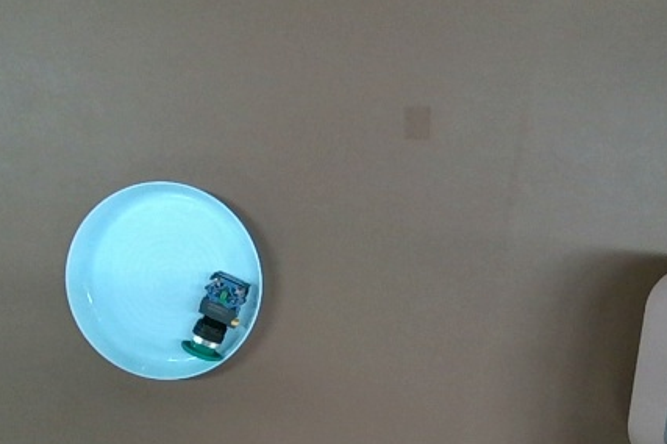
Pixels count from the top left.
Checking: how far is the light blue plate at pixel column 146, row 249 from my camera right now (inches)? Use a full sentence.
The light blue plate at pixel column 146, row 249 sits 22.7 inches from the camera.
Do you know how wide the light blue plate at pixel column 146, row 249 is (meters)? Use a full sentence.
The width across the light blue plate at pixel column 146, row 249 works out to 0.185 meters.
